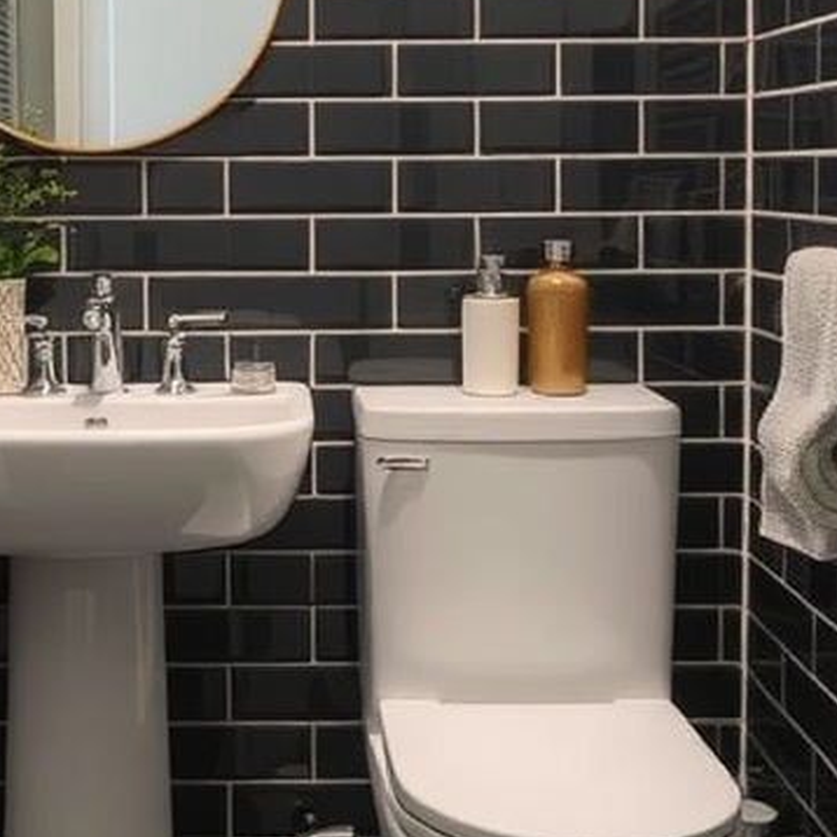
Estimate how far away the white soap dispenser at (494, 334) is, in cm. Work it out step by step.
Endpoints: (490, 254), (490, 397)
Real span ≈ 18.7 cm
Span in the image = 397 - 254 = 143 px
Focal length ≈ 1830 px
Distance = focal length * real span / span in the image = 1830 * 18.7 / 143 = 239.3 cm
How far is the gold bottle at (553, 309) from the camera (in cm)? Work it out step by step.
Endpoints: (556, 240), (556, 397)
Real span ≈ 20.6 cm
Span in the image = 397 - 240 = 157 px
Distance = focal length * real span / span in the image = 1830 * 20.6 / 157 = 240.1 cm
